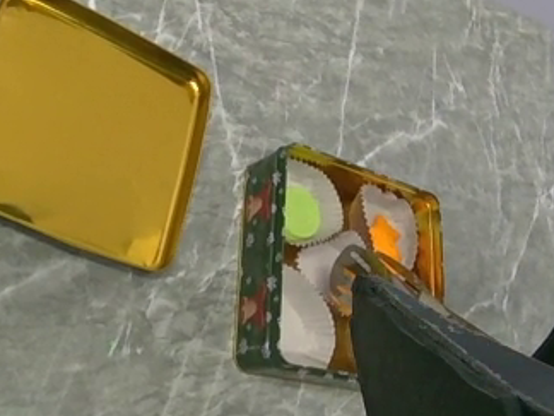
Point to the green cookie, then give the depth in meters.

column 303, row 208, 0.55 meters

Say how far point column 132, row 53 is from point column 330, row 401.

around 0.32 meters

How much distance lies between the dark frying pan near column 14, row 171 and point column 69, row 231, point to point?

I can't find the dark frying pan in this picture.

